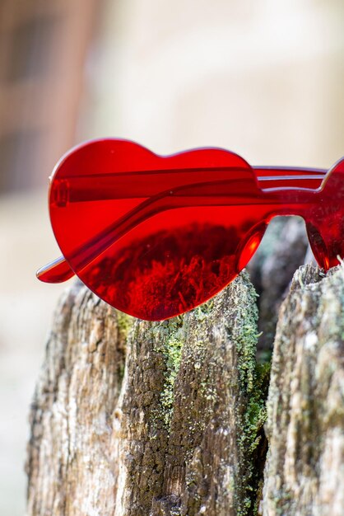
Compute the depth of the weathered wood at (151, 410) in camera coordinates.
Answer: 28.9cm
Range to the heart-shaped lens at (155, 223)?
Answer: 28.8cm
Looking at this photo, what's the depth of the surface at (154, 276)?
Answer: 29.1cm
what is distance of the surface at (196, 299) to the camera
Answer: 29.1cm
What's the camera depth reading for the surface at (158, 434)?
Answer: 28.6cm
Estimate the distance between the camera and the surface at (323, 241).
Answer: 29.5cm
